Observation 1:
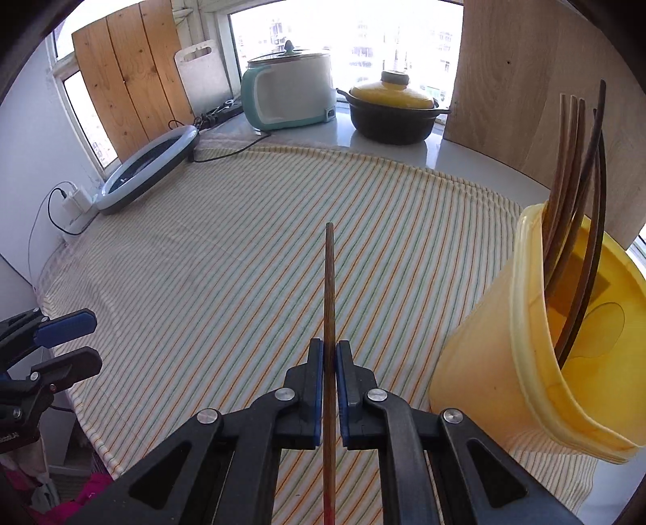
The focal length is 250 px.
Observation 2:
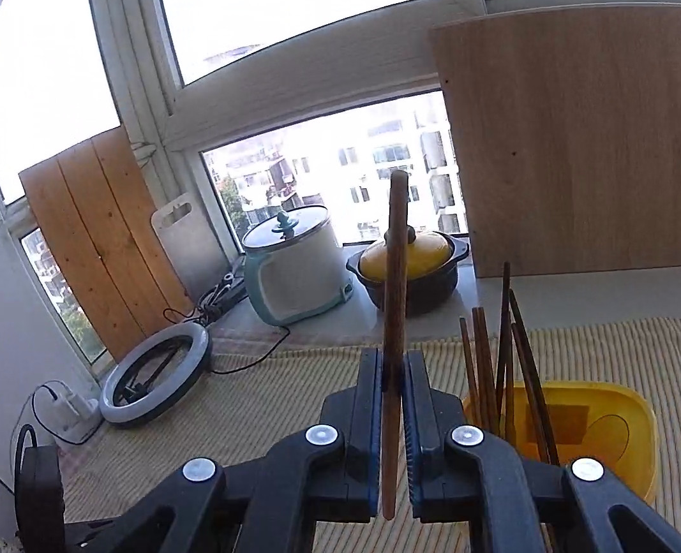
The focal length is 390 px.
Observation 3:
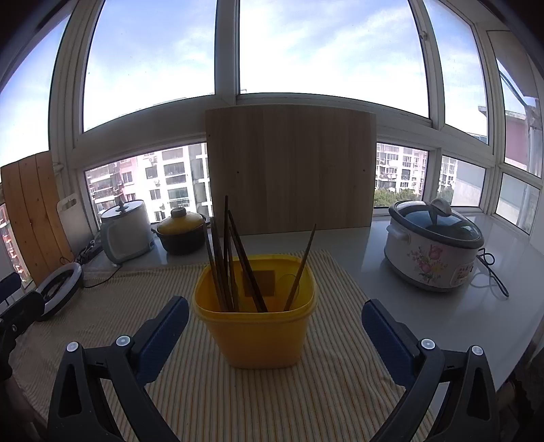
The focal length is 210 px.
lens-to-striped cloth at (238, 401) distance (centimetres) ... 22
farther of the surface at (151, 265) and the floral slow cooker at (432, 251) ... surface at (151, 265)
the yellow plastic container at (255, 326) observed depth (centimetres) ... 20
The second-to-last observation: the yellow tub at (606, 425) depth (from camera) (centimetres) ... 23
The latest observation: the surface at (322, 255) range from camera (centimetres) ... 54
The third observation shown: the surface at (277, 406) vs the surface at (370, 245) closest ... surface at (277, 406)
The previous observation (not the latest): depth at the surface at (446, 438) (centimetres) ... 8
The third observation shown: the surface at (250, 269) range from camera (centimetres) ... 29
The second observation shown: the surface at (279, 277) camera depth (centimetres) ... 64
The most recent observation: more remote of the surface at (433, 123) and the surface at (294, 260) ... surface at (433, 123)
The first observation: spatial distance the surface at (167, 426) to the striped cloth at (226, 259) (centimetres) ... 18
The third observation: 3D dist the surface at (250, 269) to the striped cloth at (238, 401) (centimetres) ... 19
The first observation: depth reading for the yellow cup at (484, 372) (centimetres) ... 9
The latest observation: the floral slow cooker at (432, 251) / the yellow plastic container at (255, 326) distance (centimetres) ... 37
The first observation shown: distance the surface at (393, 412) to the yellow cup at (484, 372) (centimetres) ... 5
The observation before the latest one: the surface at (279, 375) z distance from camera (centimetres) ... 57
